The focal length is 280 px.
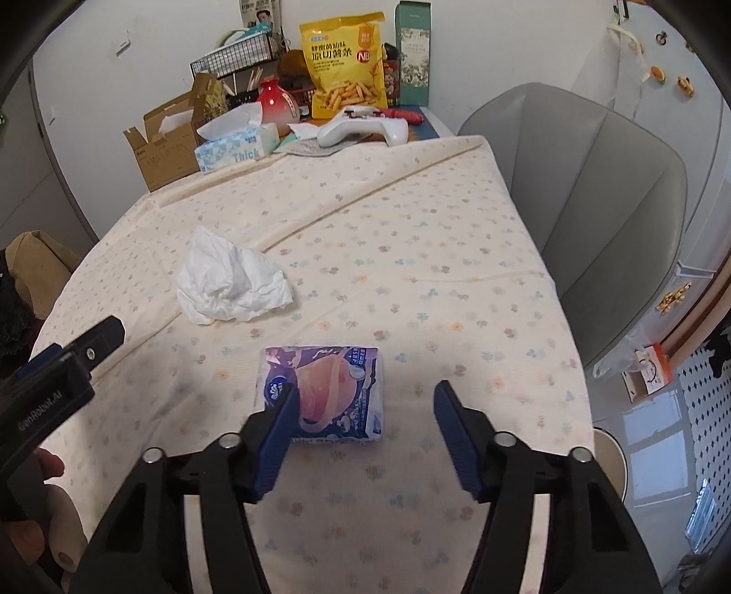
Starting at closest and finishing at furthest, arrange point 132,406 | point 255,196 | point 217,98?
point 132,406 → point 255,196 → point 217,98

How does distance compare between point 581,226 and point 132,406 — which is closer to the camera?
point 132,406

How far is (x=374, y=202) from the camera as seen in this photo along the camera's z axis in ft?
0.94

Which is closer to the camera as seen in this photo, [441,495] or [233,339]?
[441,495]

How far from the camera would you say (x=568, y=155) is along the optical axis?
346 mm

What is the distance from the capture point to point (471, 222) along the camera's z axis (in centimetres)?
25.6

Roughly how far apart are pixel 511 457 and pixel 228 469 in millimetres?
79

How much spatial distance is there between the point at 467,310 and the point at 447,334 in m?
0.03

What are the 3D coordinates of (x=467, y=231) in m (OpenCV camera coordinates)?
(0.097, -0.078, 0.247)

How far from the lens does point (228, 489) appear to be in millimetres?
54

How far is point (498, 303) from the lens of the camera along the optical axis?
19.2 cm

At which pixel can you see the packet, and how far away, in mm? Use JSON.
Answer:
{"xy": [324, 393], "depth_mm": 137}

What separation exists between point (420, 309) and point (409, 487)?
0.387 feet

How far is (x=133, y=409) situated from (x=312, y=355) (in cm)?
16.4

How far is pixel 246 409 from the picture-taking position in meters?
0.16

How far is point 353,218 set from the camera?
0.882ft

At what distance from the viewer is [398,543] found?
0.11 meters

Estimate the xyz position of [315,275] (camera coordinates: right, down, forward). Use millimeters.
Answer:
(-40, -31, 224)
